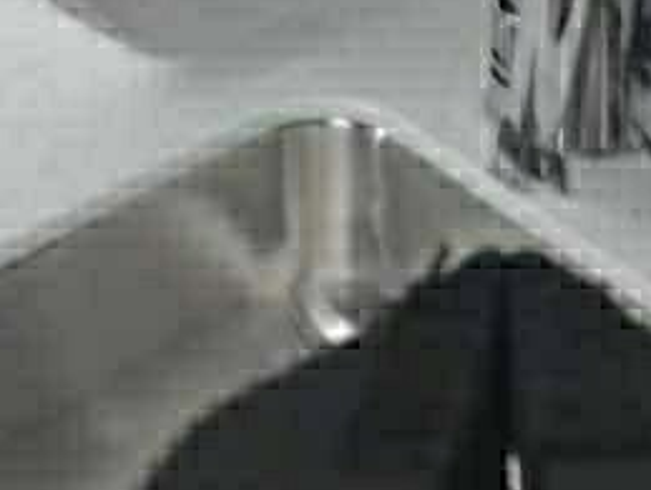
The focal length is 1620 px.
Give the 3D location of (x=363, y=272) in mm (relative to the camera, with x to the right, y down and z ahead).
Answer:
(16, 12, 702)

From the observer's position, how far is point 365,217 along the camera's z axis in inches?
26.84

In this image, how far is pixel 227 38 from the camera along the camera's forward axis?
711 mm

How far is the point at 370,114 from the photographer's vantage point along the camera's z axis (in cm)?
67.0

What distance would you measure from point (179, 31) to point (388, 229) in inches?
4.92

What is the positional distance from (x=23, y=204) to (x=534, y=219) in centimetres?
19.3

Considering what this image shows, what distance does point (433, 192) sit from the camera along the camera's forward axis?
2.121ft

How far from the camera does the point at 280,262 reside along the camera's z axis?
2.301 feet

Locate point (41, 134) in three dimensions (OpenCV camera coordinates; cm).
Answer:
(-11.2, -4.4, 66.5)

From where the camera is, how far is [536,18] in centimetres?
35.9

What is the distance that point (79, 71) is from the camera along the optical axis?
0.69m

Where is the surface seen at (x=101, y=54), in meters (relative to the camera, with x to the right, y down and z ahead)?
(-0.094, -0.081, 0.703)

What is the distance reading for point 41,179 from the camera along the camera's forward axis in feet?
2.11

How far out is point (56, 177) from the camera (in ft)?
2.12
